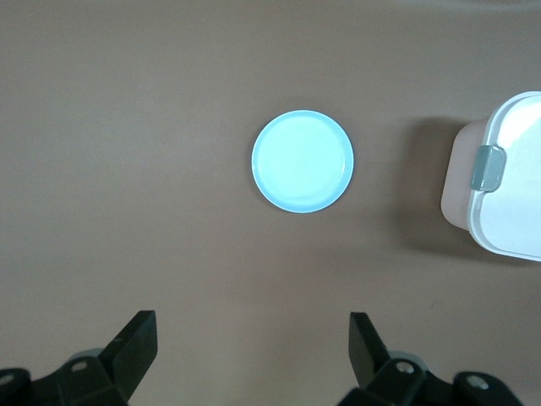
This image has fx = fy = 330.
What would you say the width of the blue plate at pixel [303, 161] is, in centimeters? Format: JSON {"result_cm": 18.8}
